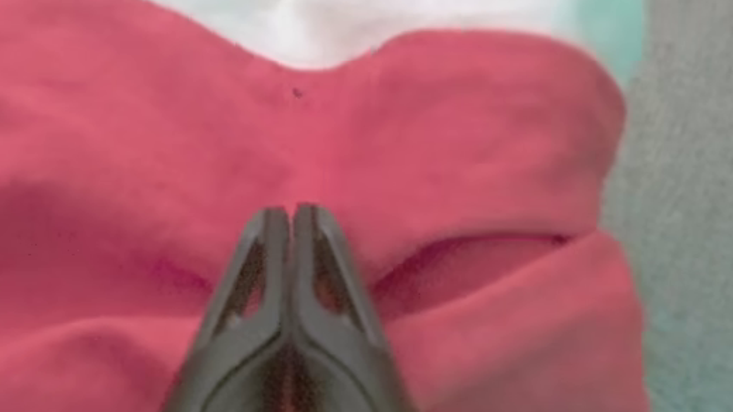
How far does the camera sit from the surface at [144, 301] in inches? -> Roughly 3.8 in.
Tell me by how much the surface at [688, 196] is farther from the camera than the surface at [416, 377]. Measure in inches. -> It's 2.4 in farther away.
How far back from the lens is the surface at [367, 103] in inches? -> Looks like 4.1 in.
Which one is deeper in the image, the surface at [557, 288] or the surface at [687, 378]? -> The surface at [687, 378] sits farther back.
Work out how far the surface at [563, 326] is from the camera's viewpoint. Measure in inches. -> Approximately 3.5 in.
